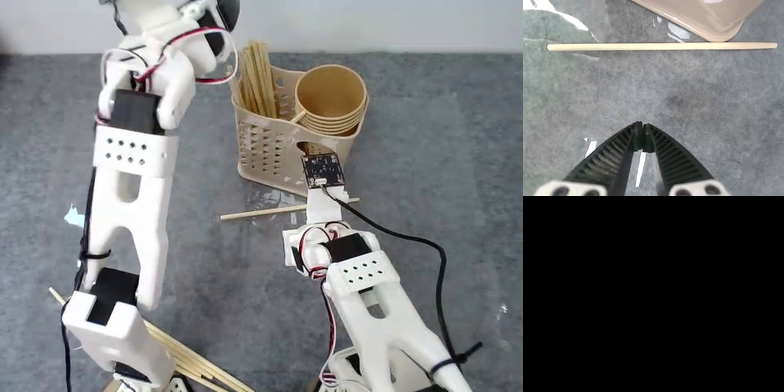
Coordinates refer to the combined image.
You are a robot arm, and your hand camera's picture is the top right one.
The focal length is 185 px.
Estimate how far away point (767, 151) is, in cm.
15.4
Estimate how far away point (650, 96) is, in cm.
16.2
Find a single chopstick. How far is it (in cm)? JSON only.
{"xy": [661, 46], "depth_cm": 15.9}
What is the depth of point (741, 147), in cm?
15.6
